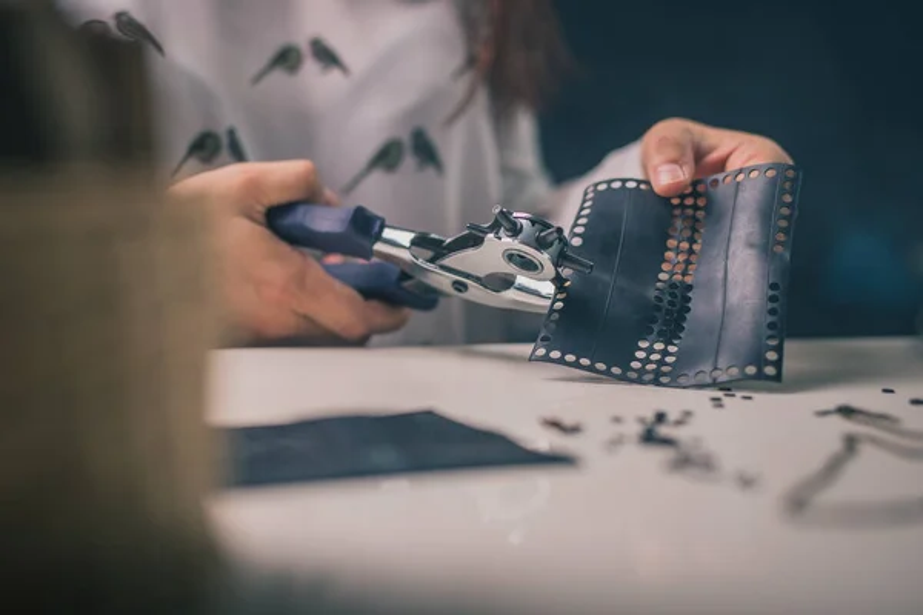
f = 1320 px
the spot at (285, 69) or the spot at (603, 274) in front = spot at (603, 274)
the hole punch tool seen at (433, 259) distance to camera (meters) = 0.727
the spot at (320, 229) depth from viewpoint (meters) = 0.754
